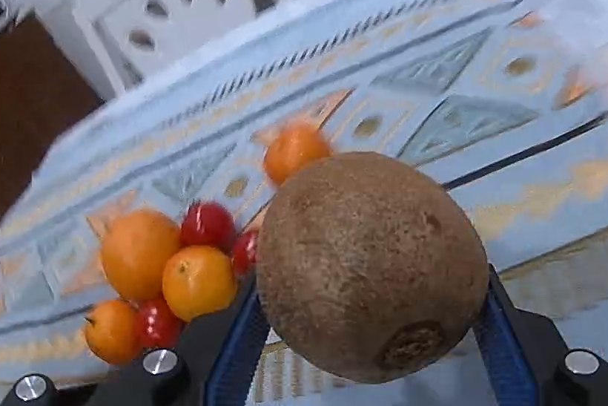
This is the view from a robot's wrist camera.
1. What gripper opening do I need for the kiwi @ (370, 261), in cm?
around 5.5 cm
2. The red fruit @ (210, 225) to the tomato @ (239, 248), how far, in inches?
around 1.4 in
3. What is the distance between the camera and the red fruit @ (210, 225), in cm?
around 25.8 cm
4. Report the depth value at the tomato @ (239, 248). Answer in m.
around 0.235 m
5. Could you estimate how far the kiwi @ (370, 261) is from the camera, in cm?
around 8.9 cm
